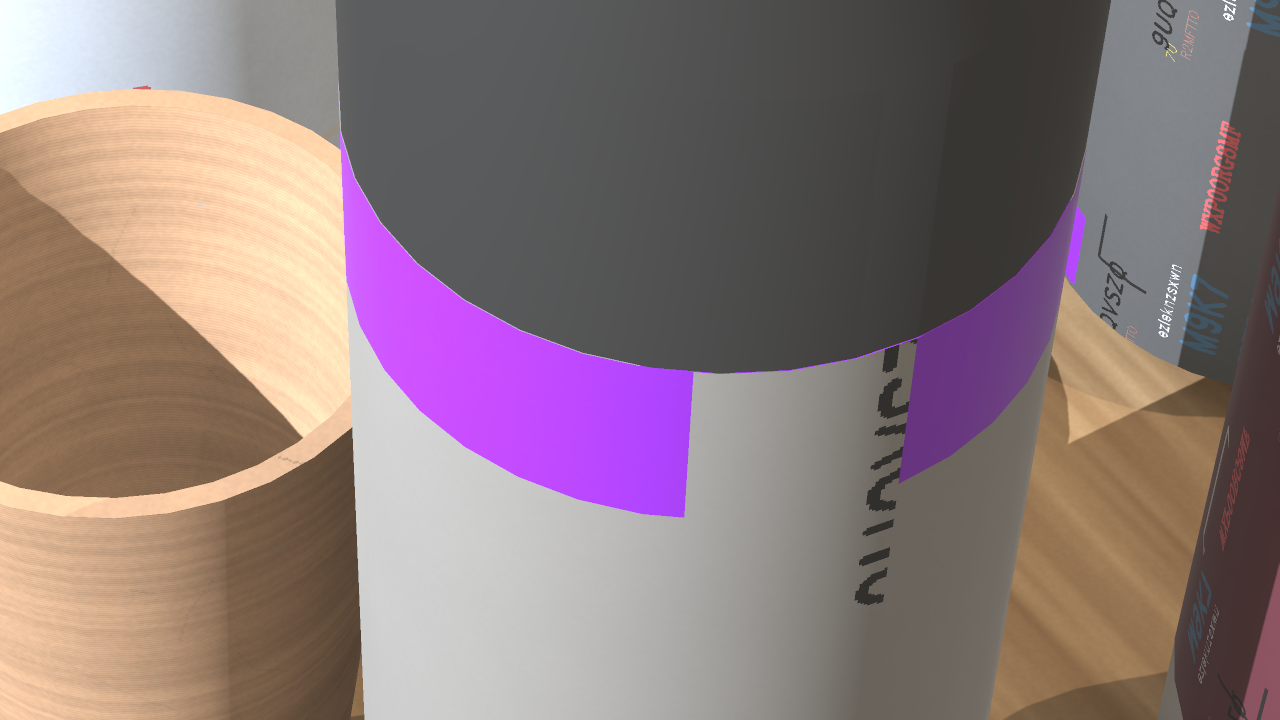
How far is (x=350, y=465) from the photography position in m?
0.43

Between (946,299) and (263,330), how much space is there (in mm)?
152

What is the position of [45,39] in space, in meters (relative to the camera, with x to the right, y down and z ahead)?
(-0.077, -0.041, 0.470)

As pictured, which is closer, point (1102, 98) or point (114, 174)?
point (114, 174)

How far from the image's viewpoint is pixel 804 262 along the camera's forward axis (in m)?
0.34

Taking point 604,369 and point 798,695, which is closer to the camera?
point 604,369

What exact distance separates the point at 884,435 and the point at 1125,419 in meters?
0.19

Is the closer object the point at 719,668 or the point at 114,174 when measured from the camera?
the point at 719,668

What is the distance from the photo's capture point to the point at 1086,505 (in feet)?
1.75

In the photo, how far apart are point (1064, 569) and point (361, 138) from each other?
0.648ft

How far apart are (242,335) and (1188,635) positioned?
12.9 centimetres

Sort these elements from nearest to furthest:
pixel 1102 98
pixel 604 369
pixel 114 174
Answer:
pixel 604 369, pixel 114 174, pixel 1102 98

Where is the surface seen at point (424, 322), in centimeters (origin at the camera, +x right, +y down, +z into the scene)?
(-2.1, -0.4, 35.9)

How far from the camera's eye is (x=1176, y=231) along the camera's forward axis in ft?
1.72

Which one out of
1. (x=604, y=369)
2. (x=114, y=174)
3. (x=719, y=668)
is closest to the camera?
(x=604, y=369)

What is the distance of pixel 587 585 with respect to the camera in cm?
37.3

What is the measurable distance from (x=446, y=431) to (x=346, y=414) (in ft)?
0.19

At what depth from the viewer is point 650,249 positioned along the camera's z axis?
334mm

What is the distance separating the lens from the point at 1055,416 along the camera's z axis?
0.54 metres

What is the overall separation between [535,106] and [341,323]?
0.14 meters

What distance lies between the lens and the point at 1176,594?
52.1cm

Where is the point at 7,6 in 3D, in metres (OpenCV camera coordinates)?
(-0.081, -0.045, 0.466)

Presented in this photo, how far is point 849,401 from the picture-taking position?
35.2 centimetres
